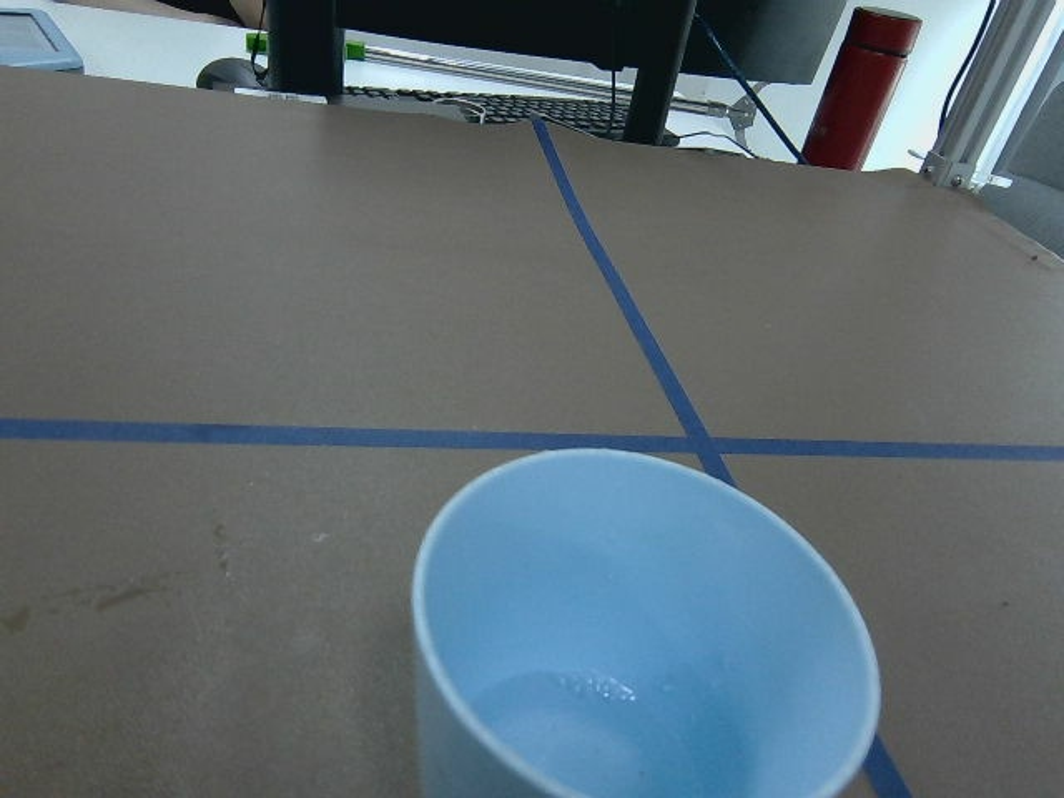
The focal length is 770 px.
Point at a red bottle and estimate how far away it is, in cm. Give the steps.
Position in the image: (868, 73)
Opposite edges: (830, 78), (890, 101)
Apparent size = sqrt((890 - 830)^2 + (101 - 78)^2) = 64 px
True size ≈ 6.1 cm
Depth = focal length * true size / apparent size = 770 * 6.1 / 64 = 73.4 cm
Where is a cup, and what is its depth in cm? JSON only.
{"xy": [640, 664], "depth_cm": 17.7}
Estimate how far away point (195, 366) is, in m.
0.29
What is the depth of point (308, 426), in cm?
27.7
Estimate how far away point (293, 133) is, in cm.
52.0
